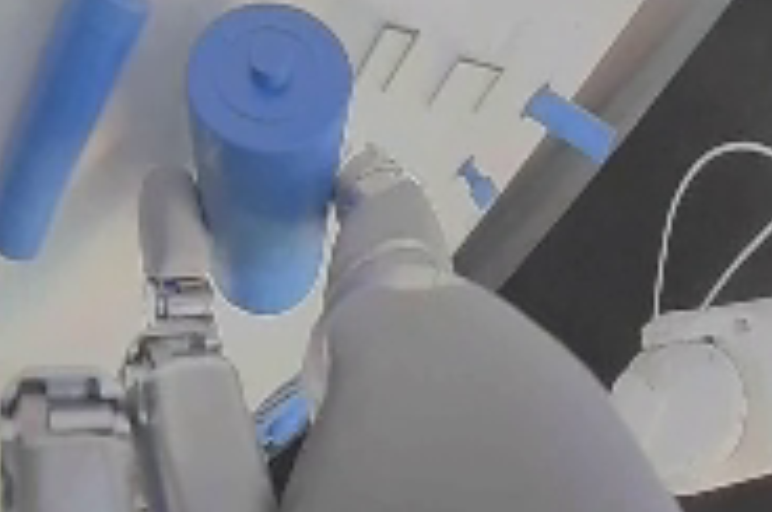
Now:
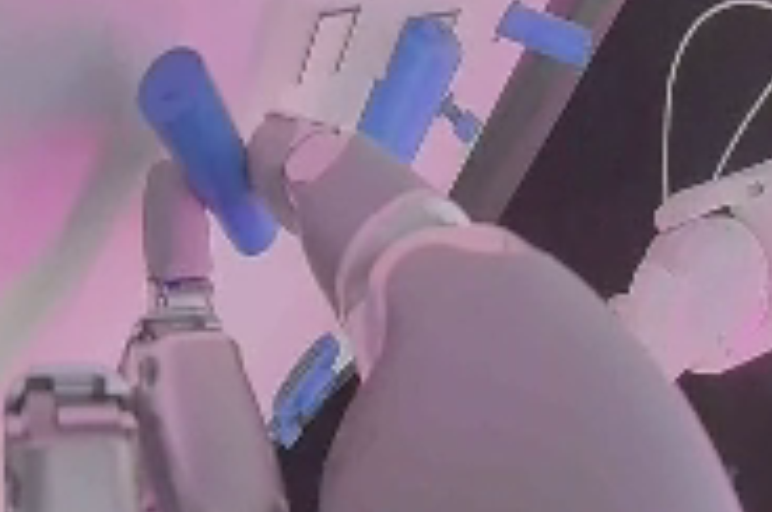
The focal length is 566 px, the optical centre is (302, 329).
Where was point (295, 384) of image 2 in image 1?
[275, 406]
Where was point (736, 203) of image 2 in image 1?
[721, 334]
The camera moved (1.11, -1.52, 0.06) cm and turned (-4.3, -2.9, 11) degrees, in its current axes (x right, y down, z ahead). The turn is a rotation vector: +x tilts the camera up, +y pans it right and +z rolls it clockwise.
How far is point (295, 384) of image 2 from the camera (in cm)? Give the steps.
In image 1: (275, 406)
Lens distortion: too large to triangulate
Estimated depth ~ 38.0 cm
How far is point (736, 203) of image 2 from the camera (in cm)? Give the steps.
In image 1: (721, 334)
Lens distortion: too large to triangulate
Estimated depth ~ 33.3 cm
